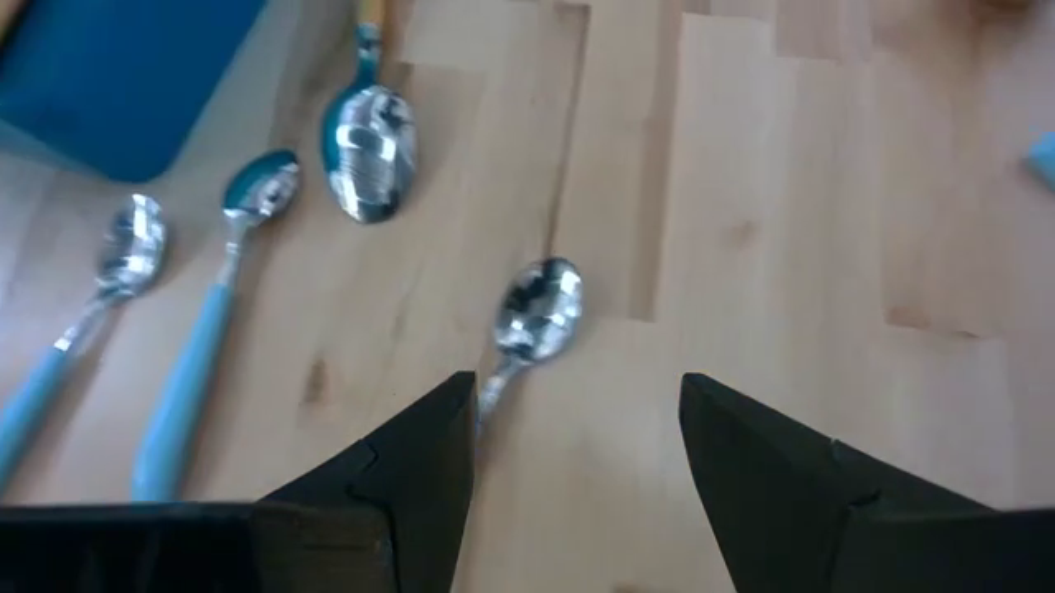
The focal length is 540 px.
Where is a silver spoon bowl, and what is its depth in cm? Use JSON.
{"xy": [541, 308], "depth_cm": 20.3}
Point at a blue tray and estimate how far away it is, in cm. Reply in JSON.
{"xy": [117, 74], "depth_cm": 20.2}
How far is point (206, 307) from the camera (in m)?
0.21
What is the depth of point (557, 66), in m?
0.25
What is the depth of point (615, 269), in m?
0.22
